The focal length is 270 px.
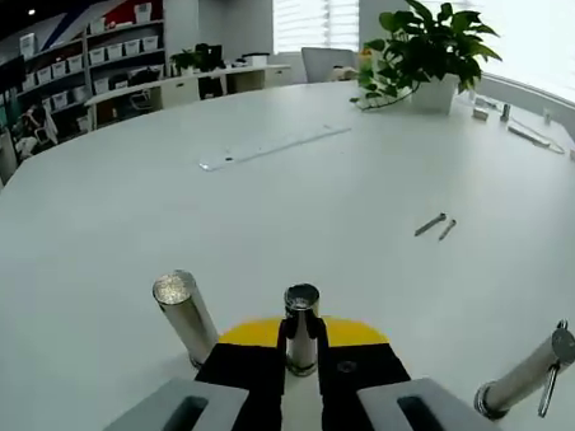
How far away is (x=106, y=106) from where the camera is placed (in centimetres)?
347.4

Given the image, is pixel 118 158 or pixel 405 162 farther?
pixel 118 158

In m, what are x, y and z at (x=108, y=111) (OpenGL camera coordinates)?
(-3.025, 1.690, -3.534)

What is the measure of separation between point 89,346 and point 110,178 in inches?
11.62

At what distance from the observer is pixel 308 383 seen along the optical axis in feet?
0.41

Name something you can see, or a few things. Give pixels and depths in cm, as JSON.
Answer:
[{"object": "short upright metal pin", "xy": [302, 304], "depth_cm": 10.2}]

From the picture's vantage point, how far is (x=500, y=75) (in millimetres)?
1443

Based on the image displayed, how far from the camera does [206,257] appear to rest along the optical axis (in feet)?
0.69

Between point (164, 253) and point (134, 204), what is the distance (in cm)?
11.3

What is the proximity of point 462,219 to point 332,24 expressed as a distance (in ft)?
11.02

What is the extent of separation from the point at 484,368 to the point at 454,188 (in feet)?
0.78

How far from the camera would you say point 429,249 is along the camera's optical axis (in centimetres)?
20.6

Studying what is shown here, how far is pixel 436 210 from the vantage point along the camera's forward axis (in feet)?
0.83

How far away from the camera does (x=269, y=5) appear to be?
129.35 inches

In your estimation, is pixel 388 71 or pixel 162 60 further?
pixel 162 60

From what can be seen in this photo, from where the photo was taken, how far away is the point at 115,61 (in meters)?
3.33

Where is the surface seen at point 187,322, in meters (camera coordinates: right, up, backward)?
(-0.044, -0.047, -0.106)
